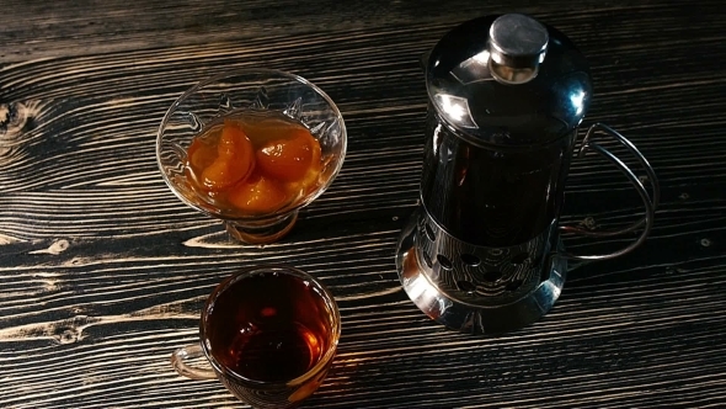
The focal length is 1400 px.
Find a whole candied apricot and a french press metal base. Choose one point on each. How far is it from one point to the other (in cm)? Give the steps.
Whole candied apricot: at (229, 159), depth ~ 81.9 cm
French press metal base: at (478, 277), depth ~ 80.5 cm
Gap in the image plane ~ 16.0 cm
Depth gap = 81.9 - 80.5 = 1.4 cm
Distance = sqrt(gap in the image plane**2 + depth gap**2) = sqrt(16.0**2 + 1.4**2) = 16.1 cm
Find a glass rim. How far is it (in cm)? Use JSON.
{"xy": [251, 73], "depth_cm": 86.9}
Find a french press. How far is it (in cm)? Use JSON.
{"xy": [502, 174], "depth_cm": 73.5}
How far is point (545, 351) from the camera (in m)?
0.810
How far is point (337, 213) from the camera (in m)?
0.865
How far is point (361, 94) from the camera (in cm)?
91.2
